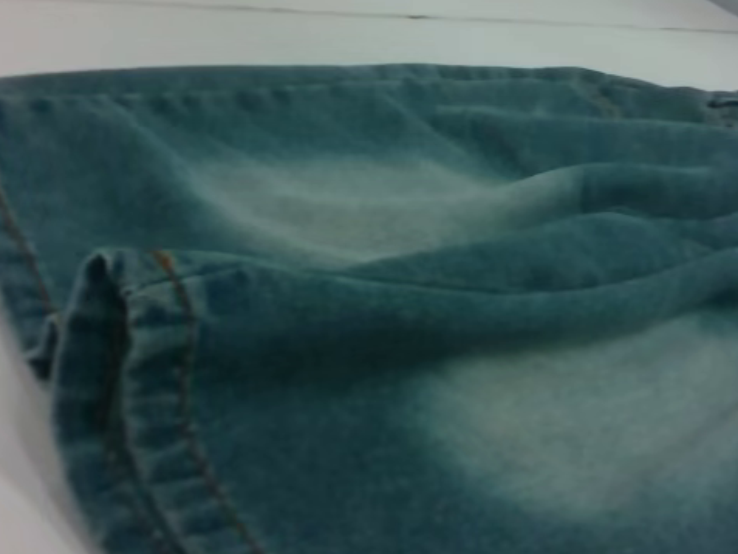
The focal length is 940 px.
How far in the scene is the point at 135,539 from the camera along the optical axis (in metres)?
0.217

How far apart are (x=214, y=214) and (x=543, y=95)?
0.263m

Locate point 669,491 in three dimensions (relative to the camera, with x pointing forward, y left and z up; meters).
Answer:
(0.291, -0.091, -0.065)

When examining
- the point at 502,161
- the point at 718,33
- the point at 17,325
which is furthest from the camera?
the point at 718,33

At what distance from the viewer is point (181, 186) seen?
1.143 ft

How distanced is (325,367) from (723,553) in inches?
4.97

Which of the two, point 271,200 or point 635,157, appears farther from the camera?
point 635,157

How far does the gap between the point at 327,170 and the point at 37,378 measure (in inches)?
7.18

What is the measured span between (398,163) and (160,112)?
0.355ft

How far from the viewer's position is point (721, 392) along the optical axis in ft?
1.144

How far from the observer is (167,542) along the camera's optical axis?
8.62 inches

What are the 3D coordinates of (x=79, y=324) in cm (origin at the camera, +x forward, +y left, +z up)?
(22.5, 7.0, -1.1)

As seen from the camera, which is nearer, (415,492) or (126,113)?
(415,492)

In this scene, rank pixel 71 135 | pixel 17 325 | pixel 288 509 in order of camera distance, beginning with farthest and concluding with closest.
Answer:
pixel 71 135, pixel 17 325, pixel 288 509

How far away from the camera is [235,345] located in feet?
0.796

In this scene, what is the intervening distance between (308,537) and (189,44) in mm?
313

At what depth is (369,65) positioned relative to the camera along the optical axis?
1.639 feet

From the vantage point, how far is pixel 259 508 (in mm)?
231

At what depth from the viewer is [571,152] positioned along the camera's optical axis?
0.471m

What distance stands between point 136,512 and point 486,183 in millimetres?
264

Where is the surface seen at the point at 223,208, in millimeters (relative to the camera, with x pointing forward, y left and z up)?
(347, 54, 25)

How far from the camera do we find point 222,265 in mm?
238

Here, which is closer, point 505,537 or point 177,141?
point 505,537
